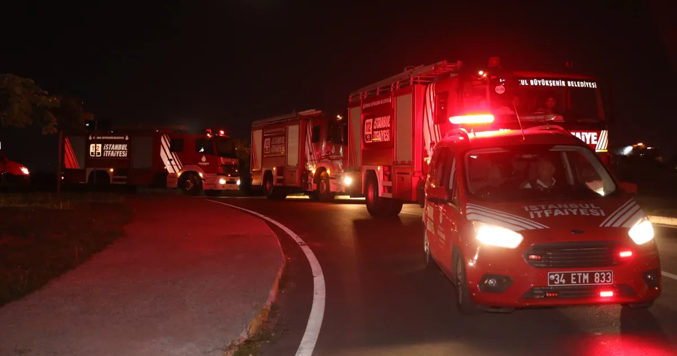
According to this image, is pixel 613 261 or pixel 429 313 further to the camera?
pixel 429 313

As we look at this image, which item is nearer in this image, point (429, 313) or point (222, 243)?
point (429, 313)

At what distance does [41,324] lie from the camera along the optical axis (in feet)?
20.1

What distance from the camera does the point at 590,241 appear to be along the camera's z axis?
589cm

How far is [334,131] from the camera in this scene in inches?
921

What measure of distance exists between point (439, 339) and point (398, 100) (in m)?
10.8

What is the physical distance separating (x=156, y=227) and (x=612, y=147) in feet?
31.7

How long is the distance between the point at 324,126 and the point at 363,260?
13.4 meters

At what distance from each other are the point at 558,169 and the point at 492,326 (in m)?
2.52

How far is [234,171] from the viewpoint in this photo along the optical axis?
31.0 meters

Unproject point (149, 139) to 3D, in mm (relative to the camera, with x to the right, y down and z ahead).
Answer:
(-8913, -1825, 31531)

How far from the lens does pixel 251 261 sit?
33.1 ft

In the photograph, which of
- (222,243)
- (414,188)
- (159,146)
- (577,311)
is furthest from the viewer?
(159,146)

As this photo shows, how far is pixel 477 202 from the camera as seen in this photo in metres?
6.70

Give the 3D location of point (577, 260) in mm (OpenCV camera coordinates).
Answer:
(2112, 729, 5887)

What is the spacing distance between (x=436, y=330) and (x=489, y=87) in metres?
6.61

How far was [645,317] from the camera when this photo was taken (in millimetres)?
6559

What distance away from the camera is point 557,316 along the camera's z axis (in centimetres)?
681

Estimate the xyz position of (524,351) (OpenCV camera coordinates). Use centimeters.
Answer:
(155, 144, 554)

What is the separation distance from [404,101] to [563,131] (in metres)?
8.31

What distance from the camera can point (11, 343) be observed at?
5.48 meters

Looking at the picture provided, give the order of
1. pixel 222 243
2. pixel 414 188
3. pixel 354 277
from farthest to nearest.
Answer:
pixel 414 188
pixel 222 243
pixel 354 277

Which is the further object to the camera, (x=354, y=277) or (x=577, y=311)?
(x=354, y=277)
